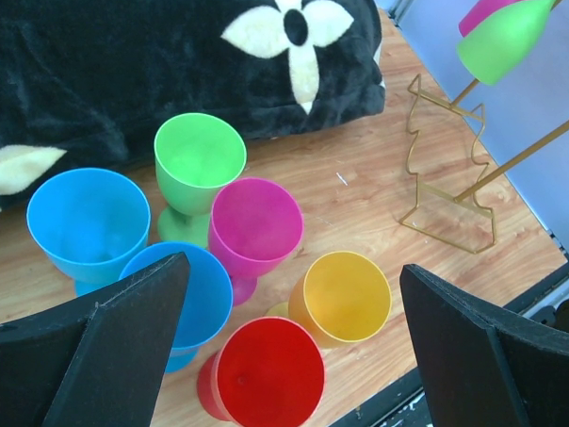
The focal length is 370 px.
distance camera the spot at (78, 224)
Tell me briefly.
Roughly 34.2 cm.

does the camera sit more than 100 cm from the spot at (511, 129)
No

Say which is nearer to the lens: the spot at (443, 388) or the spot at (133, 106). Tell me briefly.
The spot at (443, 388), I think.

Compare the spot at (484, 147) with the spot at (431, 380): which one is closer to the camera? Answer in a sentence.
The spot at (431, 380) is nearer the lens.

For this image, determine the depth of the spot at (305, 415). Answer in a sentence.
The camera is 26.7 cm from the spot at (305, 415).

